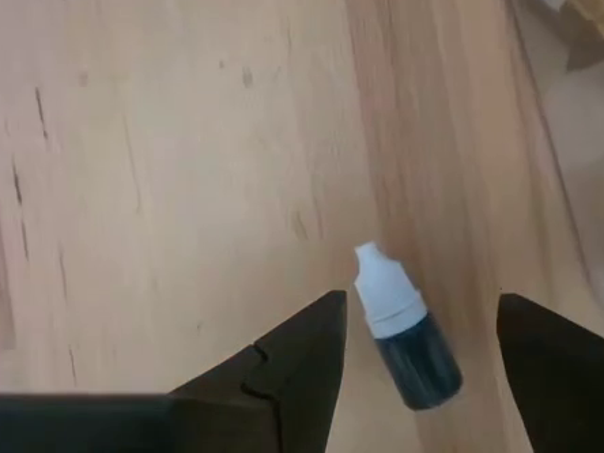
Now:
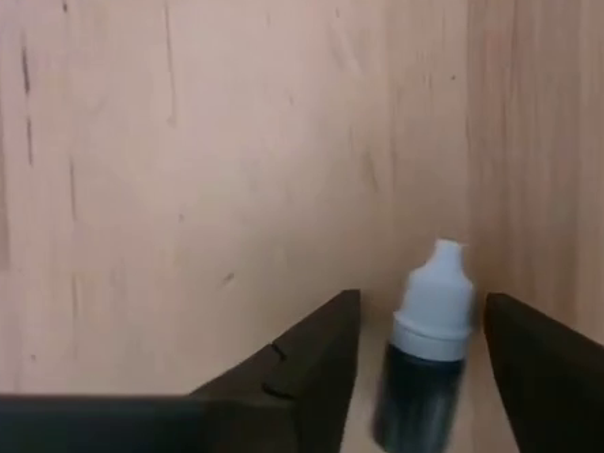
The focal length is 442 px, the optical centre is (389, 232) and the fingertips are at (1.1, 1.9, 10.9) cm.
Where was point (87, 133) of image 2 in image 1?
[71, 228]
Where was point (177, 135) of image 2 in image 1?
[144, 221]
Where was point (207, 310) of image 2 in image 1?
[184, 356]
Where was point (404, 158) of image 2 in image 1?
[326, 211]
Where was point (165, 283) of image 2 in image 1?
[147, 339]
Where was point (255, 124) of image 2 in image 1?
[206, 202]
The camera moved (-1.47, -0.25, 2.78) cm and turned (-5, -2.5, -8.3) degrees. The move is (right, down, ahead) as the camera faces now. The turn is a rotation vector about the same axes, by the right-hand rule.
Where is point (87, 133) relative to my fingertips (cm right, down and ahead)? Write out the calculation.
Match in image 1: (71, 228)
Lens distortion: small
Without the rotation = (71, 228) rotated by (5, 2.5, 8.3) degrees = (103, 146)
Shift in x = 103 − 87 = 16 px
Pixels from centre = 103 − 389 = -286 px
Depth = (focal length × move right − pixels from centre × move ahead) / shift = (442 × (-1.47) − (-286) × 2.78) / 16 = (-649.74 − (-795.08)) / 16 = 145.34 / 16 = 9.1 cm
Right of the camera = (x − centre x) × depth / focal length = (87 − 389) × 9.1 / 442 = -6.2 cm
Down from the camera = (y − centre y) × depth / focal length = (133 − 232) × 9.1 / 442 = -2.0 cm
Offset = (right, down, depth) − fingertips = (-6.2, -2.0, 9.1) − (1.1, 1.9, 10.9) = (-7.3, -3.9, -1.8) cm
Would the fingertips close on that exact spot? no
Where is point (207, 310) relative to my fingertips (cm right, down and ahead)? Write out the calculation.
Match in image 1: (184, 356)
Lens distortion: small
Without the rotation = (184, 356) rotated by (5, 2.5, 8.3) degrees = (198, 285)
Shift in y = 285 − 310 = -25 px
Pixels from centre = 285 − 232 = 53 px
Depth = (focal length × move down − pixels from centre × move ahead) / shift = (442 × (-0.25) − 53 × 2.78) / (-25) = (-110.5 − 147.34) / (-25) = -257.84 / (-25) = 10.3 cm
Right of the camera = (x − centre x) × depth / focal length = (207 − 389) × 10.3 / 442 = -4.2 cm
Down from the camera = (y − centre y) × depth / focal length = (310 − 232) × 10.3 / 442 = 1.8 cm
Offset = (right, down, depth) − fingertips = (-4.2, 1.8, 10.3) − (1.1, 1.9, 10.9) = (-5.3, -0.1, -0.6) cm
Would the fingertips close on that exact spot? no
